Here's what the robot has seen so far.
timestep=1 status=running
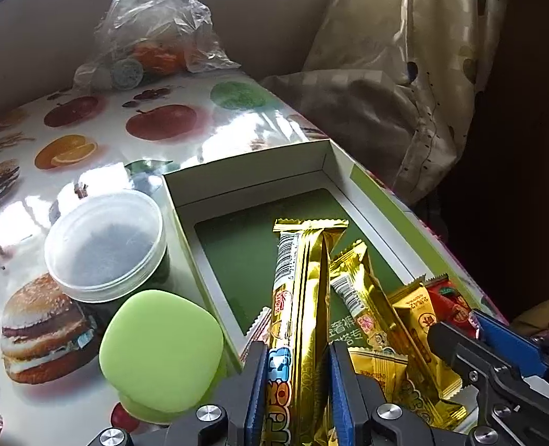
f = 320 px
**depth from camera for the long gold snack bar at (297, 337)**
10.7 cm

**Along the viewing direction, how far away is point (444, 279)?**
15.2 cm

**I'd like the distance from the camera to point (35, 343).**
15.5 cm

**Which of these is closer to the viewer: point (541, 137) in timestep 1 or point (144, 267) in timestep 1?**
point (144, 267) in timestep 1

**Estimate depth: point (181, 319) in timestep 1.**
12.0 cm

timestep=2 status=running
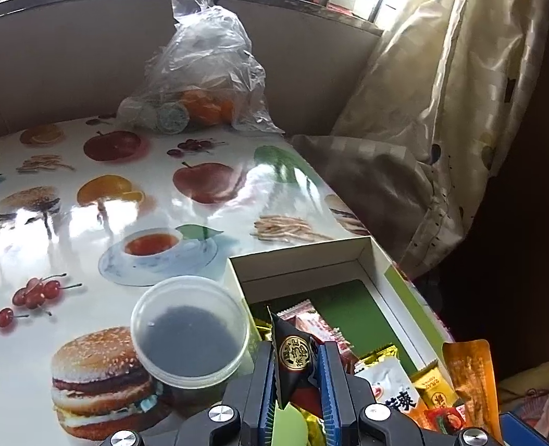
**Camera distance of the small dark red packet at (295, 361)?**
10.9 cm

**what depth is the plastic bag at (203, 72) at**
38.6 cm

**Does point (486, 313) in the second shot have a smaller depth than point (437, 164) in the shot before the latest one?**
no

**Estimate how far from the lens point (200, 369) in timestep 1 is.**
10.9 cm

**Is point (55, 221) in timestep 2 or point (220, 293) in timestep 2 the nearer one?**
point (220, 293) in timestep 2

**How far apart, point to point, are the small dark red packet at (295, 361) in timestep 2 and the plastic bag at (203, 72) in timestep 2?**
38.8 cm

